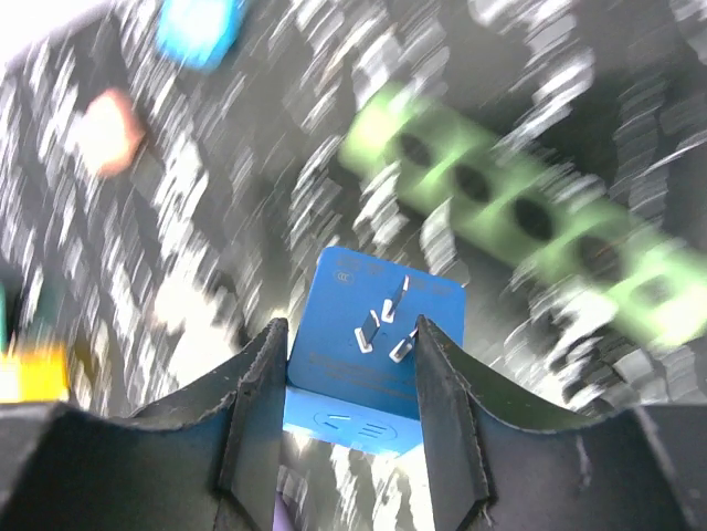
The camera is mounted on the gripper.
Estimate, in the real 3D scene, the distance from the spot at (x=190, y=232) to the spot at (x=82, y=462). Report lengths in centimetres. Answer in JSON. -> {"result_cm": 41.5}
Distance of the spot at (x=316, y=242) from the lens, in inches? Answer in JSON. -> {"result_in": 14.6}
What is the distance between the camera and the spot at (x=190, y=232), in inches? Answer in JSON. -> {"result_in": 16.7}
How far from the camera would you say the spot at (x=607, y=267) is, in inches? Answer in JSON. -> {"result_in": 11.2}
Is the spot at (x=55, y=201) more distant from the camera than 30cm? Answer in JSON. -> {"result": true}
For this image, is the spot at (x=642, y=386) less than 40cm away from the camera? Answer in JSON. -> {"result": true}
